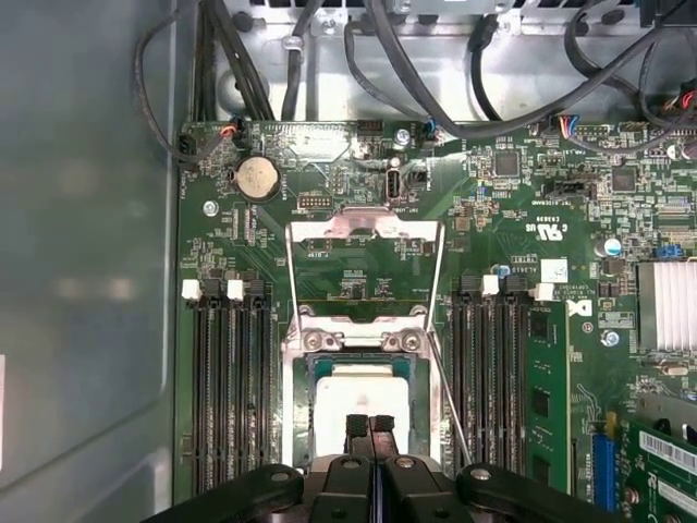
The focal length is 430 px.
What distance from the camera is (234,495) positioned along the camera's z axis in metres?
0.095

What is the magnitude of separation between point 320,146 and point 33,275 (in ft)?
0.446

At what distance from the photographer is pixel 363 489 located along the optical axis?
0.317 ft

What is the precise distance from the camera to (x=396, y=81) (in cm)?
22.9

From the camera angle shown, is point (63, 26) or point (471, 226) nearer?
point (63, 26)

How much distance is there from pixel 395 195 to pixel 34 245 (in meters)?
0.140

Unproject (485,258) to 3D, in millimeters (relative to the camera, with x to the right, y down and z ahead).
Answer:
(68, -4, 211)

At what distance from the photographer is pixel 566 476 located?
17.3 centimetres

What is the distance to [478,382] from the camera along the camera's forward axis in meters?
0.205

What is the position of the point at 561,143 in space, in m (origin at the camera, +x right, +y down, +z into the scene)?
(0.107, -0.061, 0.214)

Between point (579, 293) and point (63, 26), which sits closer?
point (63, 26)

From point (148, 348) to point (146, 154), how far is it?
0.276 feet

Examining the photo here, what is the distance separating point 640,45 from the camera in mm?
194

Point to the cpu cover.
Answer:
(365,226)

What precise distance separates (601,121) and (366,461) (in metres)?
0.202

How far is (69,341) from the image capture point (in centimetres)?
13.4

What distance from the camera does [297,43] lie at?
0.748 ft

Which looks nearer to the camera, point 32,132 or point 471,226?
point 32,132
